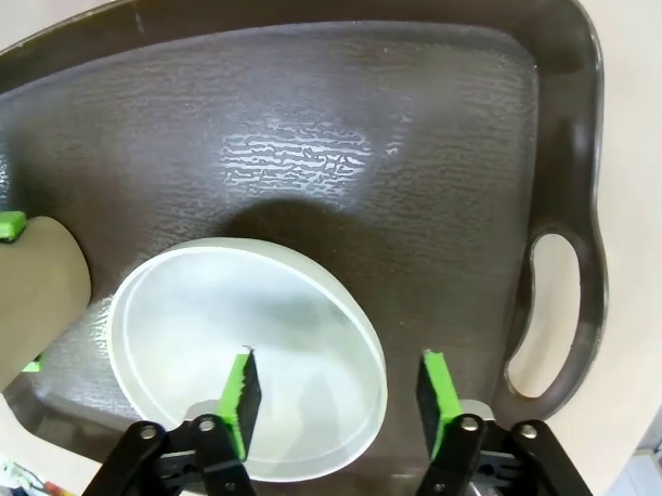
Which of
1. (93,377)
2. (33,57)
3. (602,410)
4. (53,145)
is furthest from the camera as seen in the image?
(93,377)

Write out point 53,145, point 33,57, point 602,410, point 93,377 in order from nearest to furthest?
1. point 33,57
2. point 53,145
3. point 602,410
4. point 93,377

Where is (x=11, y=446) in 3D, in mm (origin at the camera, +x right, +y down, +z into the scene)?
(-400, 245, 325)

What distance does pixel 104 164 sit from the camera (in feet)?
0.56

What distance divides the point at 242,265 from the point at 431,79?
106mm

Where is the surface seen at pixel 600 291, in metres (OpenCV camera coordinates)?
(0.109, 0.017, 0.132)

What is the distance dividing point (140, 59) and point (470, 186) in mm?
157

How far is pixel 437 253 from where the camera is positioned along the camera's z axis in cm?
16.8

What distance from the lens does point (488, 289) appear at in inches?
6.72

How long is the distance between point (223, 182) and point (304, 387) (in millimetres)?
98

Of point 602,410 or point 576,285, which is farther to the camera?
point 602,410

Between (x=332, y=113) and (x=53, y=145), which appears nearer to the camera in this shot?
(x=332, y=113)

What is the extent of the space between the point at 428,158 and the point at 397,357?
0.322ft

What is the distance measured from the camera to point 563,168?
0.449 ft

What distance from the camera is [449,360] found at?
187 millimetres

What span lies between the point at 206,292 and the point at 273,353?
0.04 m

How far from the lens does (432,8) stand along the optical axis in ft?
0.41

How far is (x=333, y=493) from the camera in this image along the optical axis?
8.67 inches

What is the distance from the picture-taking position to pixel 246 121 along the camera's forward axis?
0.508ft

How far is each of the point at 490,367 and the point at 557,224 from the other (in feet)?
0.27

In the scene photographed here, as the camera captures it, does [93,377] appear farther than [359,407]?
Yes

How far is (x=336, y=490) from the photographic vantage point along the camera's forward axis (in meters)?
0.22

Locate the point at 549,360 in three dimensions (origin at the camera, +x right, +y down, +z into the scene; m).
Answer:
(0.114, 0.058, 0.178)
